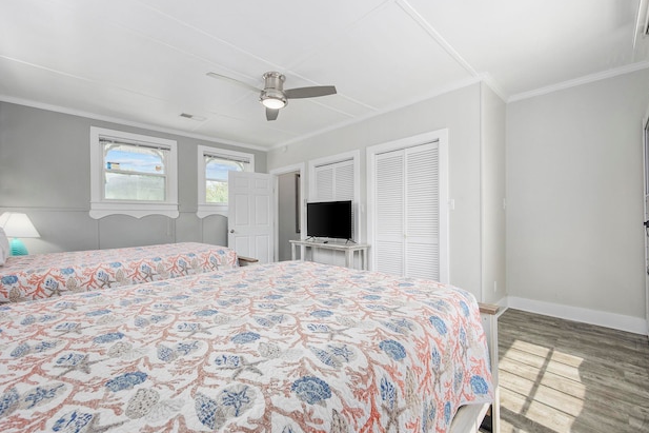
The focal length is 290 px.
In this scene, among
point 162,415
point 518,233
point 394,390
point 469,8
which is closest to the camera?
point 162,415

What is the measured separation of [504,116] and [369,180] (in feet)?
5.97

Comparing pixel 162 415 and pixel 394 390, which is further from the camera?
pixel 394 390

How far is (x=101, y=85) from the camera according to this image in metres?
3.10

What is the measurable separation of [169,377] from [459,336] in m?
1.08

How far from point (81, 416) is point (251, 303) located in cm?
73

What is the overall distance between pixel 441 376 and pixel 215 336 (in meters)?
0.81

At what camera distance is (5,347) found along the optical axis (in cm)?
83

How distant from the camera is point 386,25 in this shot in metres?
2.23

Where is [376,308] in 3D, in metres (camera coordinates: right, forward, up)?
(0.21, 1.18, -0.38)

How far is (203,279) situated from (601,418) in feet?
8.03

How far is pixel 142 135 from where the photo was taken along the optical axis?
172 inches

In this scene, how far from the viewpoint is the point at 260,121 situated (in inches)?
170

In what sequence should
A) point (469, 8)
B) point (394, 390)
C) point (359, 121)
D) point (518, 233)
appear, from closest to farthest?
point (394, 390) → point (469, 8) → point (518, 233) → point (359, 121)

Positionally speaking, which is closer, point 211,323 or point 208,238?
point 211,323

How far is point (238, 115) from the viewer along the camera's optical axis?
4.03 metres

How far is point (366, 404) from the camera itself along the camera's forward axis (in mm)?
723

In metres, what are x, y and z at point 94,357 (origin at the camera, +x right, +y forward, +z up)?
(-0.64, 0.77, -0.39)

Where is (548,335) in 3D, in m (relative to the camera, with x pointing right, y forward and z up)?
(2.15, 2.78, -1.14)

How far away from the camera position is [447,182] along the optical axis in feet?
10.8

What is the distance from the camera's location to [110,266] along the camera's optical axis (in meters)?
2.45

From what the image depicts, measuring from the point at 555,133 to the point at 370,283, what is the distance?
3244mm

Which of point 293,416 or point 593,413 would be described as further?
point 593,413
